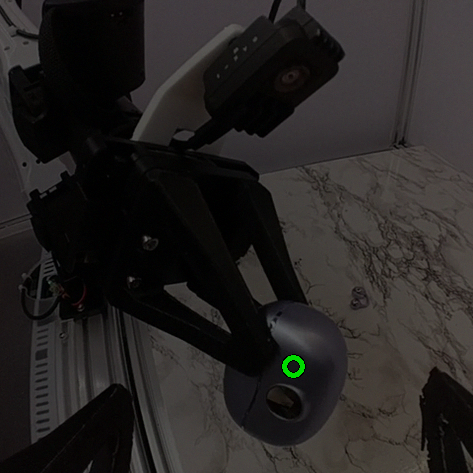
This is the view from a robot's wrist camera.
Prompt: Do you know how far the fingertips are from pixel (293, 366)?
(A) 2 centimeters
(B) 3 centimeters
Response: A

